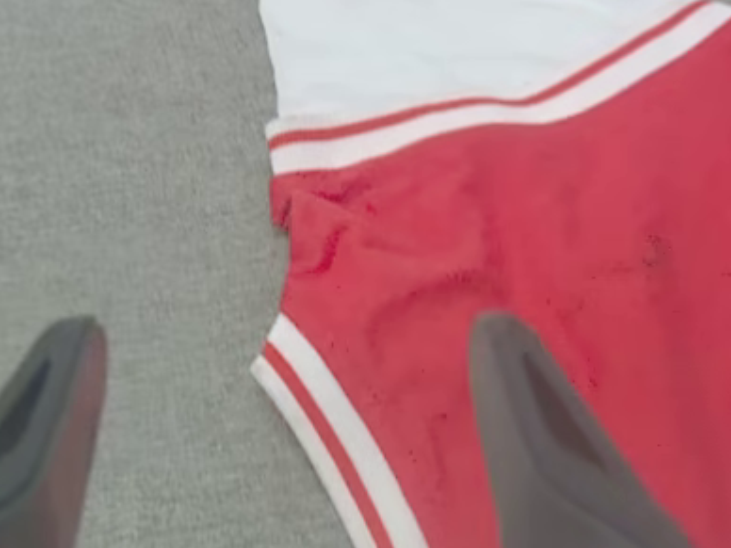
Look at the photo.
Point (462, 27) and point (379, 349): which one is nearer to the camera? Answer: point (379, 349)
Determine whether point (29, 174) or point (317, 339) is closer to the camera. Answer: point (317, 339)
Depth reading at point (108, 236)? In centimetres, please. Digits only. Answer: 25.5
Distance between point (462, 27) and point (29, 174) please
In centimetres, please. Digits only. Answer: 15.1
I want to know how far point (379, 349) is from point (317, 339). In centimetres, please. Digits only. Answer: 1.5
